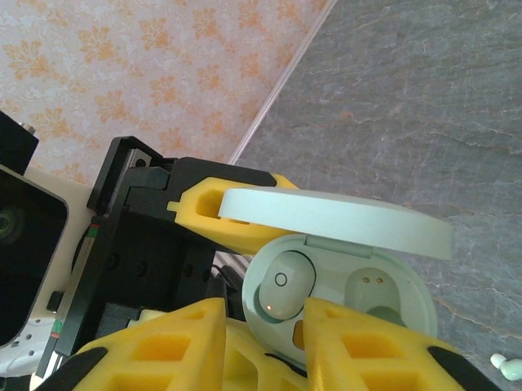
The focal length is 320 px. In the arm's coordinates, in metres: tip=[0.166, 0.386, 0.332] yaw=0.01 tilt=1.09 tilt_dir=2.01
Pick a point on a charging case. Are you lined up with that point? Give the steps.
Charging case: at (416, 303)
Where the gripper would land if lowered straight down: (281, 315)
Gap right in the image ≈ 0.037 m
Gap up in the image ≈ 0.001 m
Image right, in the arm's axes = (cos(yaw), sin(yaw)) = (cos(0.01), sin(0.01)) = (1.000, 0.010)
Image up, in the arm's axes = (-sin(yaw), cos(yaw)) = (-0.010, 1.000)
Move = gap right · image right + gap up · image up = 0.037 · (1.000, 0.010) + 0.001 · (-0.010, 1.000) = (0.037, 0.001) m
Goal = tip + move = (0.166, 0.386) + (0.037, 0.001) = (0.203, 0.387) m
Distance to move = √(0.037² + 0.001²) = 0.037 m
Lined up (within 0.02 m)? 0.037 ≥ 0.02, so no
